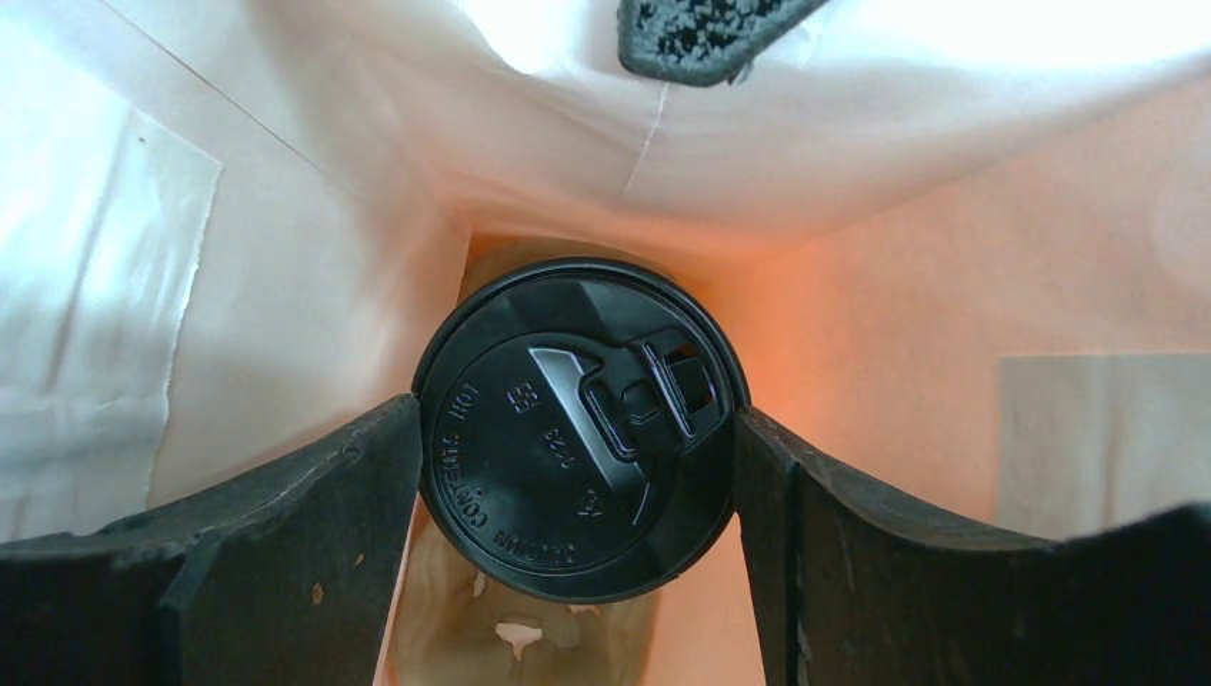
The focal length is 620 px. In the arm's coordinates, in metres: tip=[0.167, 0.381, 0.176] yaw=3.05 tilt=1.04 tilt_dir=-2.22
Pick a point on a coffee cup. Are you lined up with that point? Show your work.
Coffee cup: pixel (544, 493)
Where the gripper would land if lowered straight down: (575, 413)
Gap right in the image ≈ -0.008 m
Gap up in the image ≈ -0.019 m
Image right, in the arm's axes = (cos(yaw), sin(yaw)) = (cos(3.05), sin(3.05)) = (-0.996, 0.091)
Image up, in the arm's axes = (-sin(yaw), cos(yaw)) = (-0.091, -0.996)
Move = gap right × image right + gap up × image up = -0.008 × (-0.996, 0.091) + (-0.019) × (-0.091, -0.996) = (0.010, 0.018) m
Goal = tip + move = (0.167, 0.381) + (0.010, 0.018) = (0.177, 0.399) m
Length of the move = √(0.010² + 0.018²) = 0.021 m
Lined up (within 0.02 m)? 0.021 ≥ 0.02, so no
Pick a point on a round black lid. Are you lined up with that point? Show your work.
Round black lid: pixel (571, 359)
Where the gripper would land if lowered straight down: (575, 413)
Gap right in the image ≈ -0.001 m
Gap up in the image ≈ 0.013 m
Image right, in the arm's axes = (cos(yaw), sin(yaw)) = (cos(3.05), sin(3.05)) = (-0.996, 0.091)
Image up, in the arm's axes = (-sin(yaw), cos(yaw)) = (-0.091, -0.996)
Move = gap right × image right + gap up × image up = -0.001 × (-0.996, 0.091) + 0.013 × (-0.091, -0.996) = (0.000, -0.013) m
Goal = tip + move = (0.167, 0.381) + (0.000, -0.013) = (0.167, 0.368) m
Length of the move = √(0.000² + (-0.013)²) = 0.013 m
Lined up (within 0.02 m)? 0.013 < 0.02, so yes
